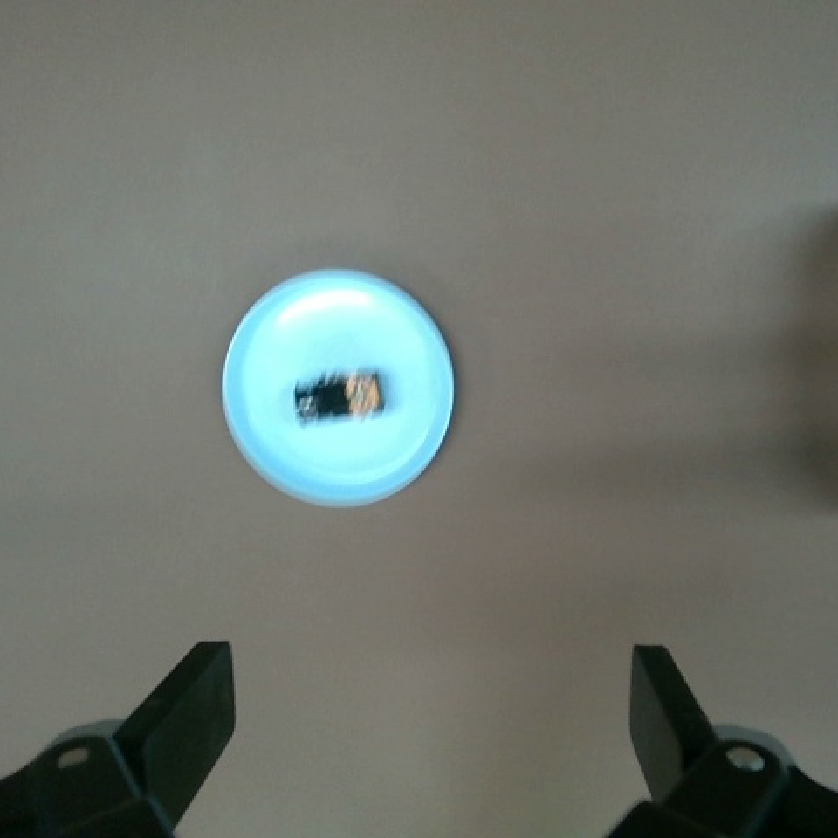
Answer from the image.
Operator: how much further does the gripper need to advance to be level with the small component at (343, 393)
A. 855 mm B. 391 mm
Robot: B
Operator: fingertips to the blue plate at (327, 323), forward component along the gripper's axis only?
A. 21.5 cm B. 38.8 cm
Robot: B
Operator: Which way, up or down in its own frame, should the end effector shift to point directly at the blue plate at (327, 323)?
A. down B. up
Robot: B
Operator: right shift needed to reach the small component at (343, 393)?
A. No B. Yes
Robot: A
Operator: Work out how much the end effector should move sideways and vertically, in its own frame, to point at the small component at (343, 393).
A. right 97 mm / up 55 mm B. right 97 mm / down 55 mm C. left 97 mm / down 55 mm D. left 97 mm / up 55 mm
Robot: D
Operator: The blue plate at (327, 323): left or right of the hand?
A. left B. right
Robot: A
